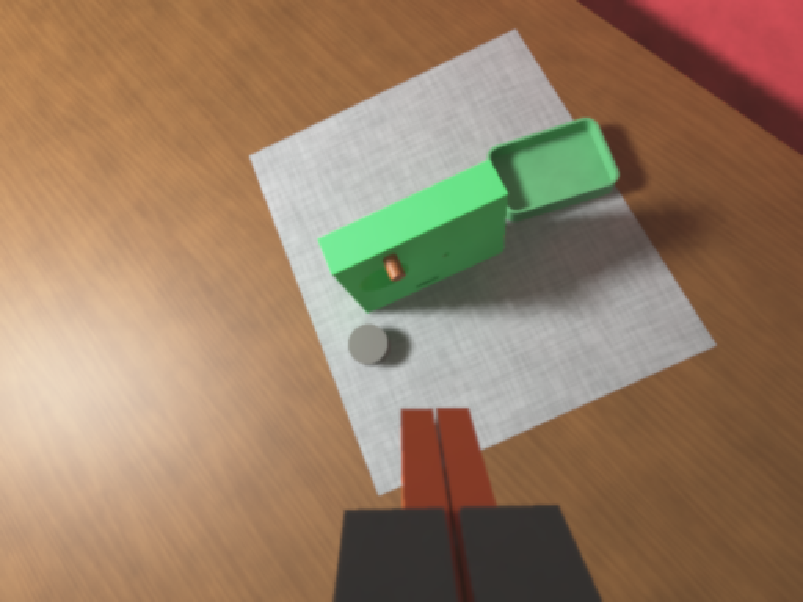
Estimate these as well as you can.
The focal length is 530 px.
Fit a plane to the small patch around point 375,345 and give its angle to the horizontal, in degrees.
1 degree
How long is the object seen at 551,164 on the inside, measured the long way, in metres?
0.120 m
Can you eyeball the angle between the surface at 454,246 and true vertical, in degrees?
0 degrees
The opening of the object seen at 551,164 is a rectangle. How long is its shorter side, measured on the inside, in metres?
0.081 m
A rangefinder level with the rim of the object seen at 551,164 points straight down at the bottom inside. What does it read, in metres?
0.020 m
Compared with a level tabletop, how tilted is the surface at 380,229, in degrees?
0 degrees
